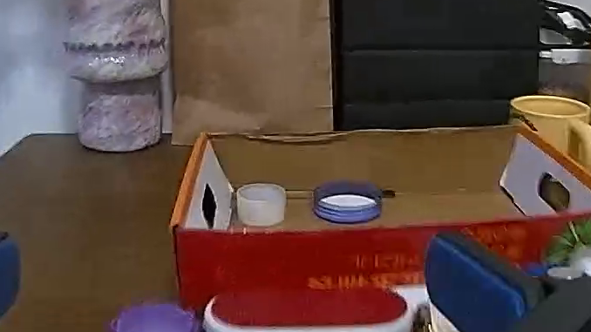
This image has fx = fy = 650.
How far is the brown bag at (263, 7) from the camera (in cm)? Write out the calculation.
Physical span ≈ 20.7 cm
Edge pixels: (169, 10), (329, 5)
Span in the image = √((329 - 169)² + (10 - 5)²) = 160 px
Depth = focal length × physical span / span in the image = 650 × 20.7 / 160 = 84.1 cm
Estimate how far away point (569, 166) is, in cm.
49.8
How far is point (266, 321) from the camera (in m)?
0.380
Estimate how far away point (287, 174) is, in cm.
64.2
